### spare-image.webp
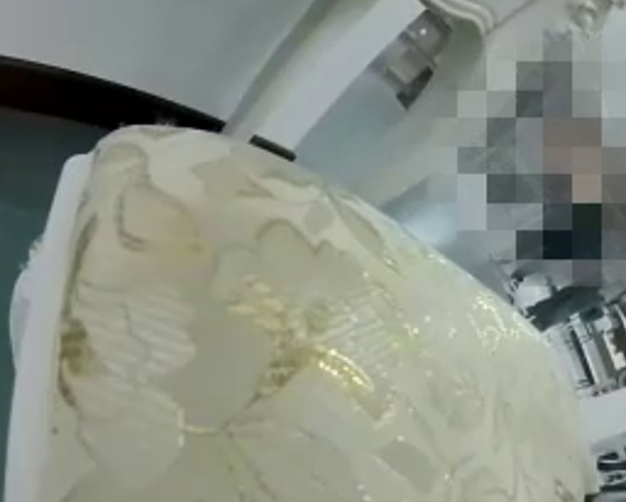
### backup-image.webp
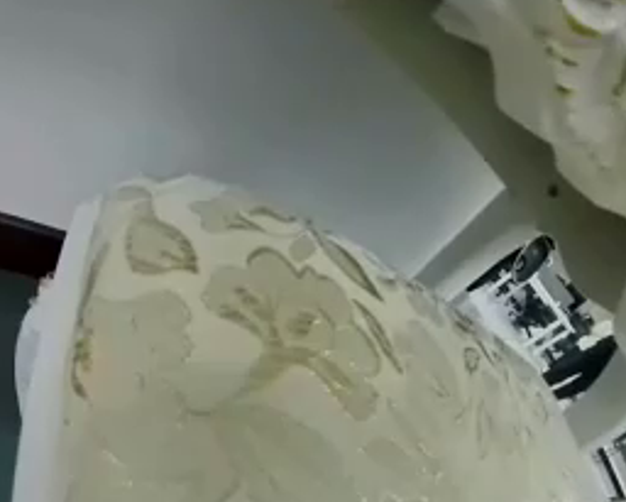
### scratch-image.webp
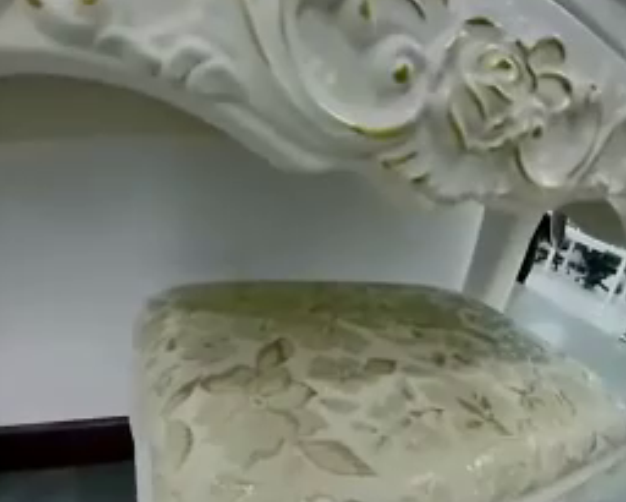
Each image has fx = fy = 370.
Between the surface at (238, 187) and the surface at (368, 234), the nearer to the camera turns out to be the surface at (238, 187).
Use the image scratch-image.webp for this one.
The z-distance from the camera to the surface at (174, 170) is 47.4 cm.
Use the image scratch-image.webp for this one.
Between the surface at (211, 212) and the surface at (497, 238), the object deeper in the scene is the surface at (497, 238).
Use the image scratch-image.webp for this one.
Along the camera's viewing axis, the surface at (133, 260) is 48.6 cm out.
